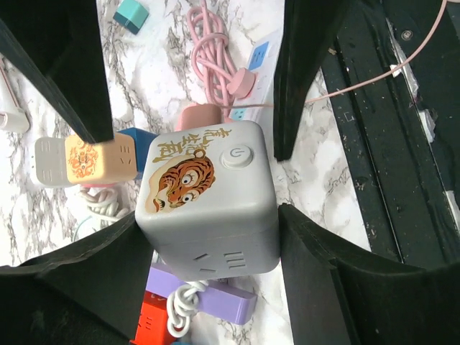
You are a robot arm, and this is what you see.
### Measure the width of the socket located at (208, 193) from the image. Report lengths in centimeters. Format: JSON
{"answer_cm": 5.4}

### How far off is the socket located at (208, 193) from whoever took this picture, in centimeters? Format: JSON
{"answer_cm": 10.8}

